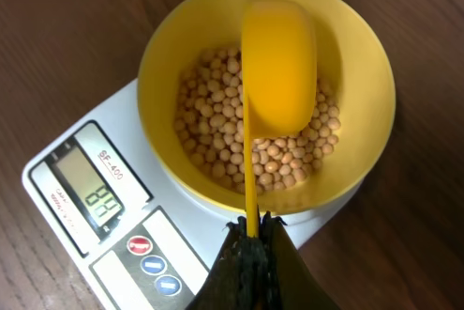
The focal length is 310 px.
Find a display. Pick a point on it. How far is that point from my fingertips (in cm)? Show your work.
Where the fingertips would meet: pixel (246, 251), depth ≈ 9.5 cm
Display: pixel (101, 203), depth ≈ 18.6 cm
Ahead = object depth − fingertip depth = 18.6 − 9.5 = 9.1 cm
Right of the fingertips ≈ -8.9 cm
Down from the fingertips ≈ 0.4 cm
Straight-line distance = √(ahead² + right² + down²) = √(9.1² + (-8.9)² + 0.4²) = 12.7 cm
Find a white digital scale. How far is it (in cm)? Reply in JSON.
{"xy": [141, 233], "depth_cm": 18.0}
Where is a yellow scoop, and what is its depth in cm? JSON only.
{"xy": [278, 36], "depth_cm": 11.8}
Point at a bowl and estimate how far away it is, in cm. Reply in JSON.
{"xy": [201, 24], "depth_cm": 16.3}
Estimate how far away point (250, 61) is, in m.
0.12
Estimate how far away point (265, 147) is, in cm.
16.5
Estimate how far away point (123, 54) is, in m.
0.23
